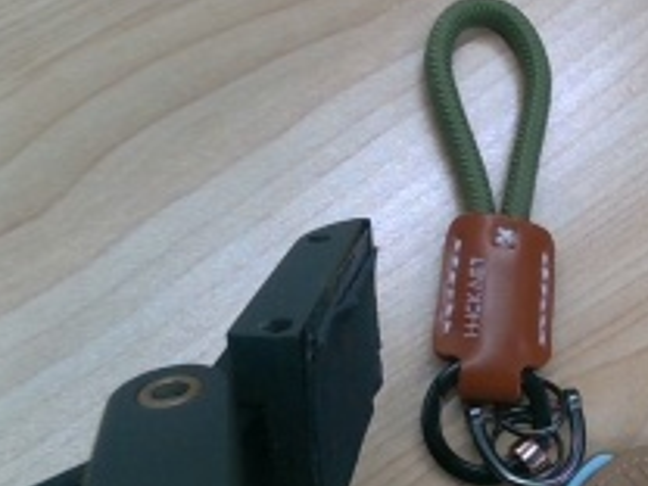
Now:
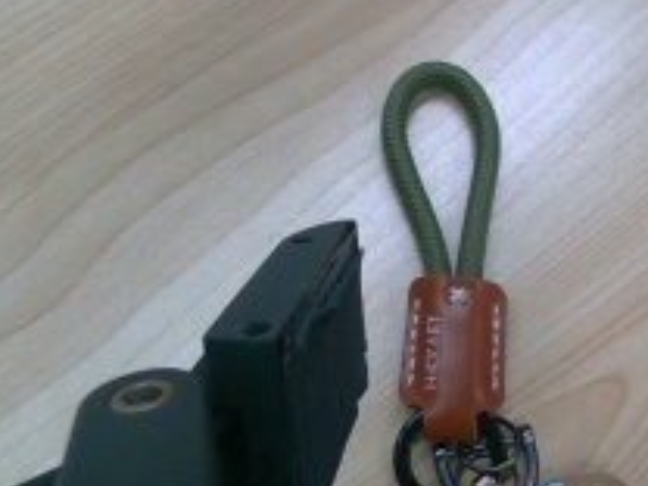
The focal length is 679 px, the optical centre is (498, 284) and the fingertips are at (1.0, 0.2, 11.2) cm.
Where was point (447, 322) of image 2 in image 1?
[491, 265]
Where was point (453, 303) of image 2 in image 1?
[499, 245]
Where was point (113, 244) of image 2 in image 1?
[112, 154]
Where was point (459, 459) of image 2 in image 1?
[497, 421]
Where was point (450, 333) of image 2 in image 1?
[495, 277]
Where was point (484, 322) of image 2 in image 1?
[532, 269]
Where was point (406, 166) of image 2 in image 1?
[451, 98]
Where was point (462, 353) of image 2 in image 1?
[508, 300]
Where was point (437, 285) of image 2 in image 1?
[483, 223]
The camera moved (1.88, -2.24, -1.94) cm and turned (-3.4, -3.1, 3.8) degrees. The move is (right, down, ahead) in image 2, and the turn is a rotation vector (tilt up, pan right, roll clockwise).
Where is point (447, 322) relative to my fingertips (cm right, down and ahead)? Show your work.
Same point in image 1: (491, 265)
Lens distortion: small
Corrected for the turn = (491, 265) rotated by (3.4, 3.1, -3.8) degrees = (525, 224)
Parallax in y = 224 − 322 = -98 px
Pixels from centre = 224 − 284 = -60 px
Depth = (focal length × move down − pixels from centre × move ahead) / parallax = (679 × (-2.24) − (-60) × (-1.94)) / (-98) = (-1520.96 − 116.4) / (-98) = -1637.36 / (-98) = 16.7 cm
Right of the camera = (x − centre x) × depth / focal length = (447 − 498) × 16.7 / 679 = -1.3 cm
Down from the camera = (y − centre y) × depth / focal length = (322 − 284) × 16.7 / 679 = 0.9 cm
From the fingertips = (right, down, depth) − fingertips = (-1.3, 0.9, 16.7) − (1.0, 0.2, 11.2) = (-2.3, 0.7, 5.5) cm
Between the fingers? no
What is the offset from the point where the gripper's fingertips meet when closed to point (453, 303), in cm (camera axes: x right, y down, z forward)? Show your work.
Same point in image 1: (499, 245)
Lens distortion: small
Corrected for the turn = (499, 245) rotated by (3.4, 3.1, -3.8) degrees = (532, 203)
Parallax in y = 203 − 303 = -100 px
Pixels from centre = 203 − 284 = -81 px
Depth = (focal length × move down − pixels from centre × move ahead) / parallax = (679 × (-2.24) − (-81) × (-1.94)) / (-100) = (-1520.96 − 157.14) / (-100) = -1678.1 / (-100) = 16.8 cm
Right of the camera = (x − centre x) × depth / focal length = (453 − 498) × 16.8 / 679 = -1.1 cm
Down from the camera = (y − centre y) × depth / focal length = (303 − 284) × 16.8 / 679 = 0.5 cm
From the fingertips = (right, down, depth) − fingertips = (-1.1, 0.5, 16.8) − (1.0, 0.2, 11.2) = (-2.1, 0.3, 5.6) cm
Between the fingers? no
